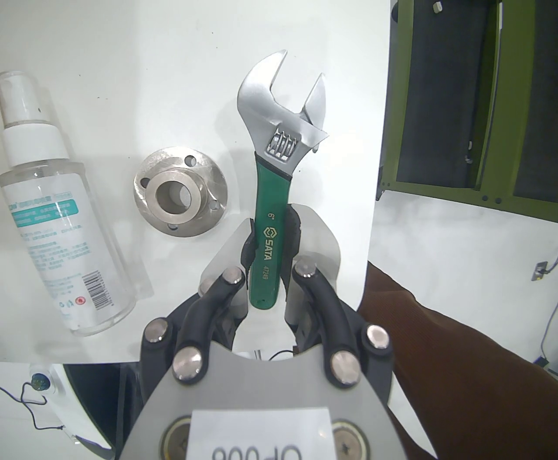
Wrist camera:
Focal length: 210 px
Along the camera's viewing axis, point x=457, y=186 is 705 millimeters out.
Along the camera's viewing axis, the green rack near x=480, y=108 is 644 millimeters out.
Along the camera's viewing axis, the adjustable wrench near x=279, y=126 is 101 millimeters out.
Along the camera's viewing axis, point x=62, y=81 is 112 millimeters out.
Along the camera's viewing axis, point x=154, y=221 is 135 millimeters out.
Along the camera's viewing axis, point x=151, y=44 is 114 millimeters out.
The green rack near x=480, y=108 and the adjustable wrench near x=279, y=126 sit about 966 millimeters from each other.
The camera is separated from point x=396, y=192 by 876 millimeters.
